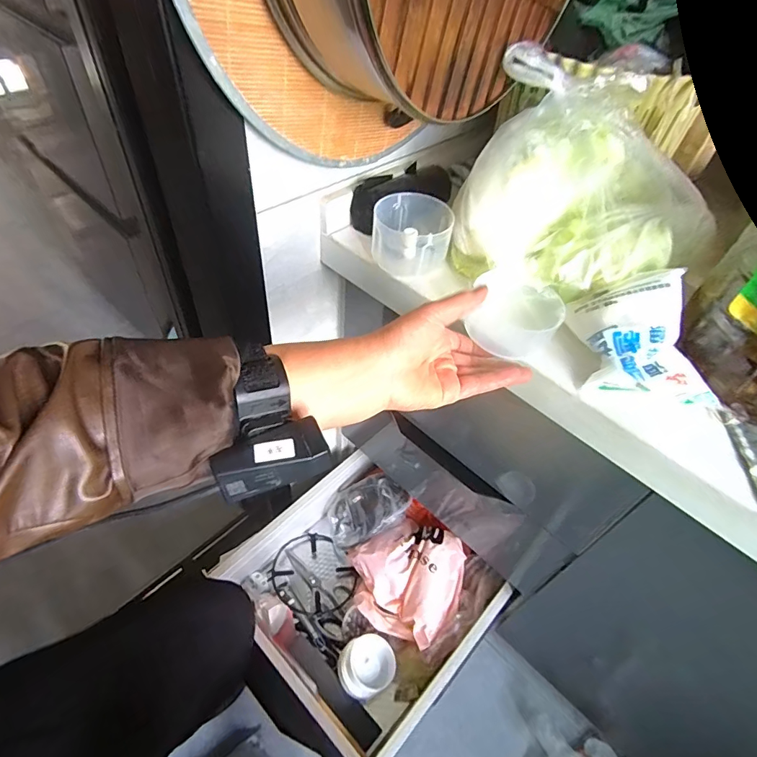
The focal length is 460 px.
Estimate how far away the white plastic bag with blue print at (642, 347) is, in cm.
41.3
